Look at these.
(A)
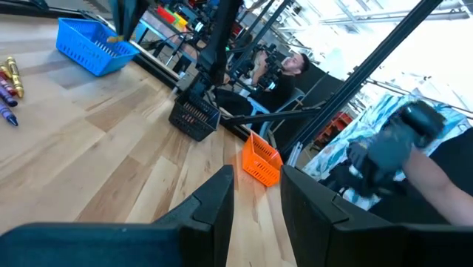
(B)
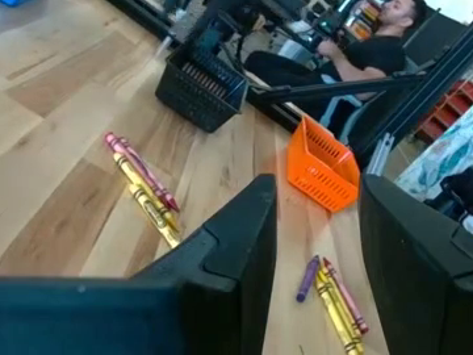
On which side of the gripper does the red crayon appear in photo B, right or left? right
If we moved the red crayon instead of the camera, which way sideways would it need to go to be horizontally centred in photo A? right
